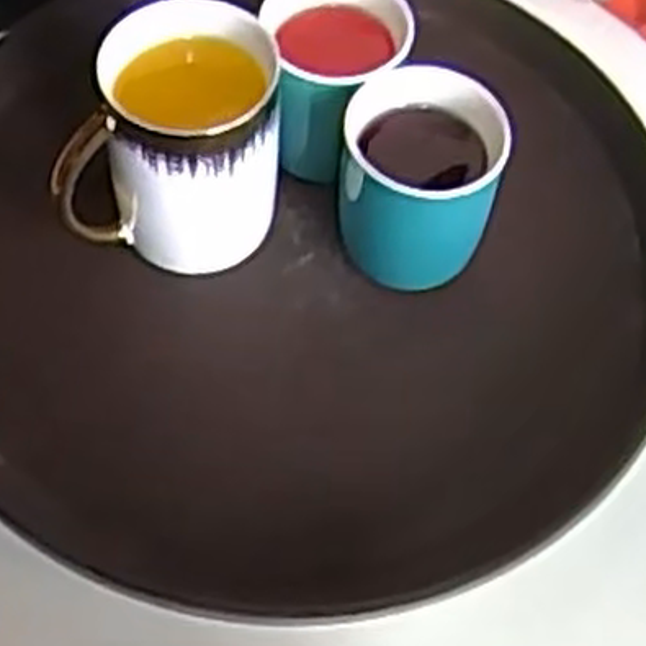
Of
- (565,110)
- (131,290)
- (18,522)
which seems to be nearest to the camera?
(18,522)

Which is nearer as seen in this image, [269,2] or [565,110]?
[269,2]

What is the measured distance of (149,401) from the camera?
529 millimetres

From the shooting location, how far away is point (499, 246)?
56.8 cm

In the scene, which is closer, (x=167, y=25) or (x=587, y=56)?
(x=167, y=25)

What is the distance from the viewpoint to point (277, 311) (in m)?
0.547

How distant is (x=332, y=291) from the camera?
55.3 centimetres

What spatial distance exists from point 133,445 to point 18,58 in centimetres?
20.6

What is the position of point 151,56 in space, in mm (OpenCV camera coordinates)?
(-74, -115, 535)

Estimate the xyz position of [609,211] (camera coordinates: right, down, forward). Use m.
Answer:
(0.131, -0.051, 0.581)

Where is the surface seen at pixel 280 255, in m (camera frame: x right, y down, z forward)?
(-0.019, -0.030, 0.565)

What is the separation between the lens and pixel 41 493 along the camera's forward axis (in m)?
0.505

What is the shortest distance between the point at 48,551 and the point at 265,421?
0.099m

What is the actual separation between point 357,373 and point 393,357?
0.68 inches

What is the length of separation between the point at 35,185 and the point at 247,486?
0.567 ft

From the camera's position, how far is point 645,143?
0.600 meters

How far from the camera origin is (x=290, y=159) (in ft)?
1.874

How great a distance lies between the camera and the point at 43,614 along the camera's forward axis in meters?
0.477

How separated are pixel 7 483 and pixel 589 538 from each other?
0.739 feet

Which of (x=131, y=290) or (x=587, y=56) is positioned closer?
(x=131, y=290)

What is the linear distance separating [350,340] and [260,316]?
40 millimetres

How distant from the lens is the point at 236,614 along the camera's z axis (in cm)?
47.3

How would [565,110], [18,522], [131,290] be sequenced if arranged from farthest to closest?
[565,110] → [131,290] → [18,522]
